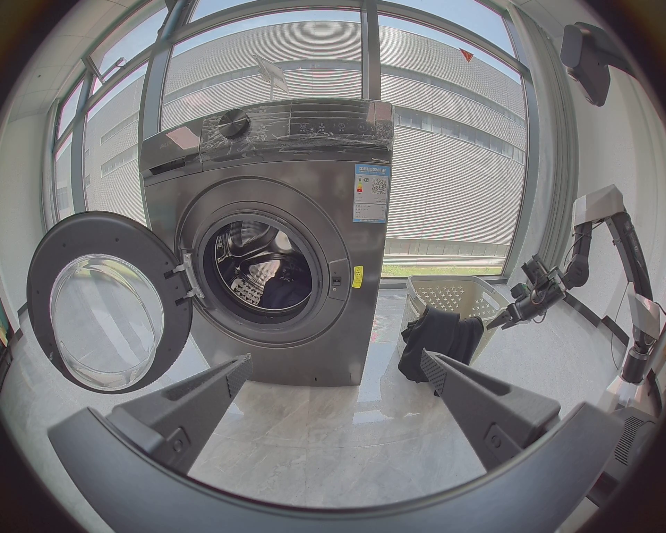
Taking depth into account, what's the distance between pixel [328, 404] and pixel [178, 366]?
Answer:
About 676 millimeters.
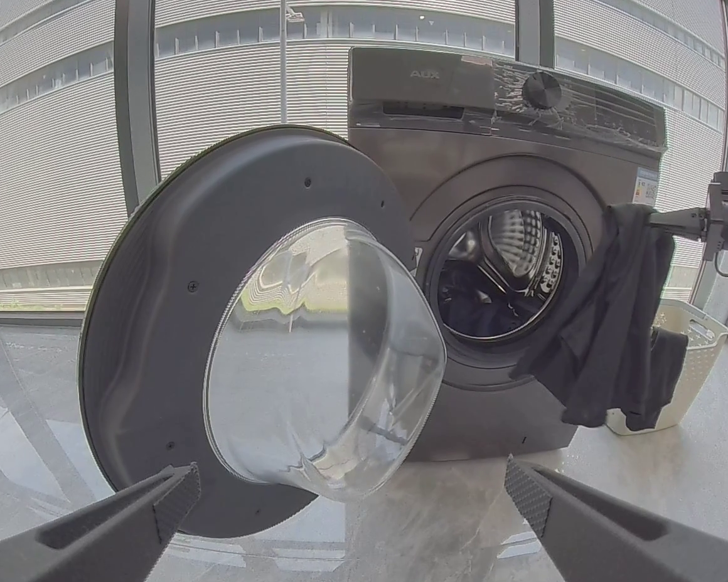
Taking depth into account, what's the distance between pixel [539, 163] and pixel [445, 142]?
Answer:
About 163 millimeters.
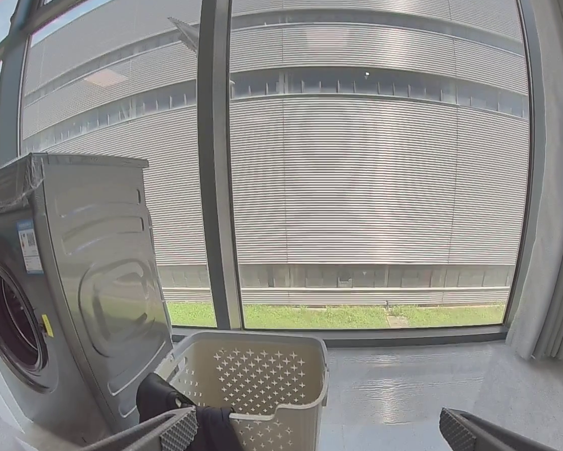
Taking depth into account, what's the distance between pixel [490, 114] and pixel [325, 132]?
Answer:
About 782 millimeters.
